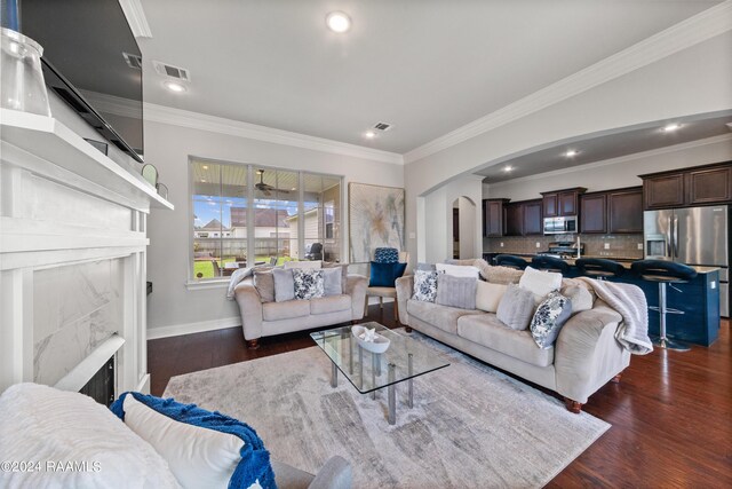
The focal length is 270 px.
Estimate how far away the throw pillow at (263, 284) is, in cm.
327.9
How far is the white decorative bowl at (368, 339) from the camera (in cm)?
201.4
